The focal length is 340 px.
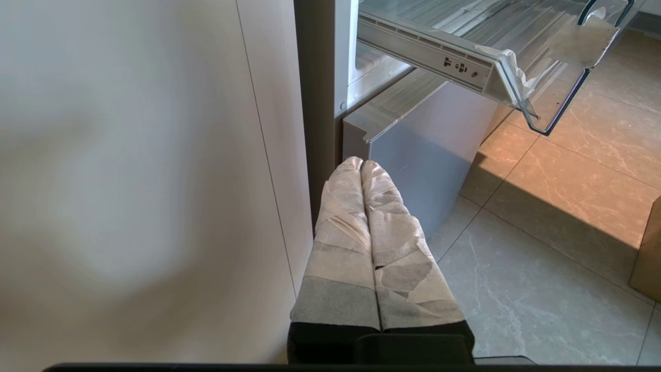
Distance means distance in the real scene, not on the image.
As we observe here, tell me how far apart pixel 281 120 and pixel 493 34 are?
16.28 inches

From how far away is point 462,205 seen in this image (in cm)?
131.5

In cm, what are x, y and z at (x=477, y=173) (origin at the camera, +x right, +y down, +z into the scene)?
(62.9, -6.8, 141.5)

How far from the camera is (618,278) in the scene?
1127mm

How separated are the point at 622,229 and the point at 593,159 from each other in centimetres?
35.7

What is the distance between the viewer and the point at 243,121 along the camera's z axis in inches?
14.12

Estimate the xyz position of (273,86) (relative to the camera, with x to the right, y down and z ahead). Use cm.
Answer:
(-5.8, -10.8, 35.2)

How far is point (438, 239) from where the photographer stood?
1220 millimetres

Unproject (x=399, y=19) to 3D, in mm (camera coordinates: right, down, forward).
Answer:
(84, -202, 398)

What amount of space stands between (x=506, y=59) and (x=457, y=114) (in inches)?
12.44

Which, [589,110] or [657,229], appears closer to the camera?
[657,229]

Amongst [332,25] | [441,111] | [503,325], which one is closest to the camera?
[332,25]

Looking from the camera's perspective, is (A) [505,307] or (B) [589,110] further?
(B) [589,110]

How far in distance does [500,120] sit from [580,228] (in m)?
0.553

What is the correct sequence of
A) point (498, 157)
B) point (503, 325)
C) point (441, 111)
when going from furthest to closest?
point (498, 157)
point (503, 325)
point (441, 111)

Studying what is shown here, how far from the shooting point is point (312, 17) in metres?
0.353

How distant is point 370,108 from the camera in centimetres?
46.1

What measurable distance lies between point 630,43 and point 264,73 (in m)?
2.697

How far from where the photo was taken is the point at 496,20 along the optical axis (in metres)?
0.606

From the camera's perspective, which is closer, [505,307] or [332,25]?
[332,25]

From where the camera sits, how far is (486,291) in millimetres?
1101

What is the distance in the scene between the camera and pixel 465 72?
36.7 cm

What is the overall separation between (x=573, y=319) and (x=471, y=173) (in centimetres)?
62.8
